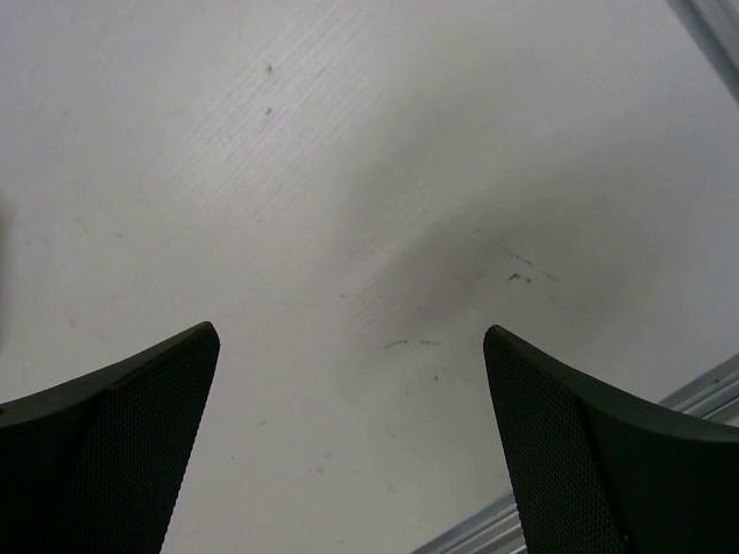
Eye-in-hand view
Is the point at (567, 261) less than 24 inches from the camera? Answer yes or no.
Yes.
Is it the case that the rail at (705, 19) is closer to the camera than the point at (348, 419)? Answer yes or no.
Yes.
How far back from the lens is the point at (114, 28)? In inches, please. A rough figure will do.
10 inches.
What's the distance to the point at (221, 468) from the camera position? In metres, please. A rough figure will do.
0.34 metres.
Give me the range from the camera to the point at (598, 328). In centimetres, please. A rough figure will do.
28 centimetres.
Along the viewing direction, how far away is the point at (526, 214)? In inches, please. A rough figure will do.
10 inches.
